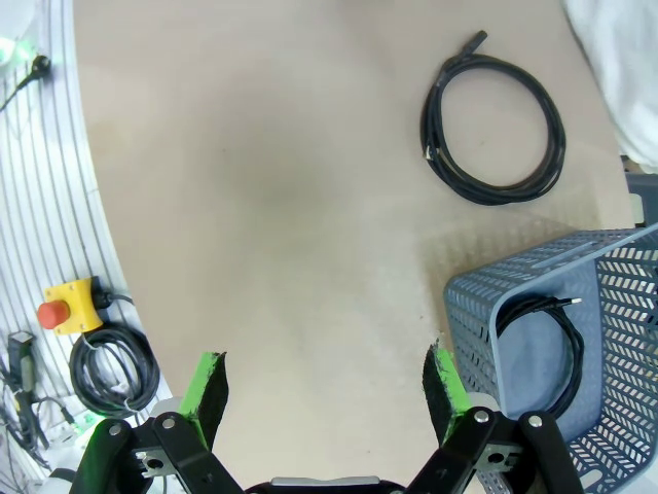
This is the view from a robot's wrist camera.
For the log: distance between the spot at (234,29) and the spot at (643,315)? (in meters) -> 0.528 m.
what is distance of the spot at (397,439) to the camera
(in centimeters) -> 37.6 cm.
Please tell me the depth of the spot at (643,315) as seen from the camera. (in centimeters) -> 29.2 cm.
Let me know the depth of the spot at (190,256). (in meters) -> 0.347 m.
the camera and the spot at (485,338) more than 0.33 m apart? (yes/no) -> No.
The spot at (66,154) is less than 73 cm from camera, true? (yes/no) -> Yes.
